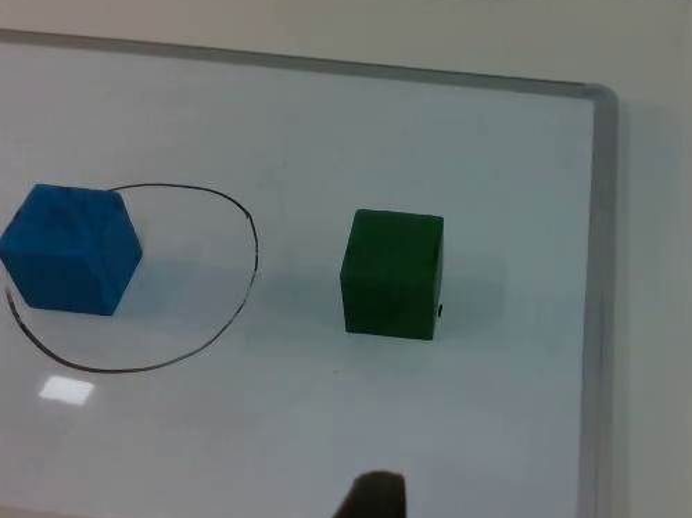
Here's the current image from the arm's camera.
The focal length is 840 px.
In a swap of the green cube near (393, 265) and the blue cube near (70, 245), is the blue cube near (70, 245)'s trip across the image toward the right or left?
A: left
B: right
B
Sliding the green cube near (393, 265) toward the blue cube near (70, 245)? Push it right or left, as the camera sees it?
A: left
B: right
A
